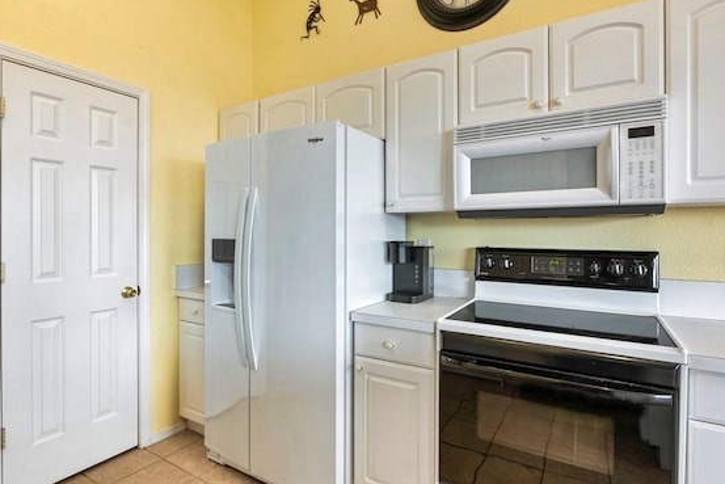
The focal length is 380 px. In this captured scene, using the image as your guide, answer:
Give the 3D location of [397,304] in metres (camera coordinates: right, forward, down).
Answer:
(0.18, 1.90, 0.31)

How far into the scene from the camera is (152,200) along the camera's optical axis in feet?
7.50

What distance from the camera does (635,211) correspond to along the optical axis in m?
1.52

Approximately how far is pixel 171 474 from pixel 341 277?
1.46 metres

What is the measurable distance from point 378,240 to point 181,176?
1433 millimetres

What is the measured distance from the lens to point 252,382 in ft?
6.23

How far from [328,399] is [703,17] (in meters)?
2.07

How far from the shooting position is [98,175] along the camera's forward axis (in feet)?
6.66

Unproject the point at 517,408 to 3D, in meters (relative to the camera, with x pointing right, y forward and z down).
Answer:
(0.56, 1.40, 0.61)

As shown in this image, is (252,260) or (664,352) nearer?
(664,352)

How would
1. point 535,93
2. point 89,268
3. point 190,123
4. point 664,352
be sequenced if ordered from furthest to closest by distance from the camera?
point 190,123 > point 89,268 > point 535,93 > point 664,352

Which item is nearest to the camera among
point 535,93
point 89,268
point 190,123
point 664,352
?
point 664,352

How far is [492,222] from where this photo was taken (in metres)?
2.02

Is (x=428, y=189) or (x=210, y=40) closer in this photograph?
(x=428, y=189)

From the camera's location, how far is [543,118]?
1579 mm

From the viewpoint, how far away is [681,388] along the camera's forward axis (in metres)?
1.18

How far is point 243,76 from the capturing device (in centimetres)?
292

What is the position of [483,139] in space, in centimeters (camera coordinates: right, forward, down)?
(55, 170, -47)

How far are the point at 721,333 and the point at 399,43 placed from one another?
2.12 m

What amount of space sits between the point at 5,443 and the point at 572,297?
107 inches

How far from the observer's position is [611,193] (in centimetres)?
147

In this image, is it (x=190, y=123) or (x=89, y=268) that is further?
(x=190, y=123)

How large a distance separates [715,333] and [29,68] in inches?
123
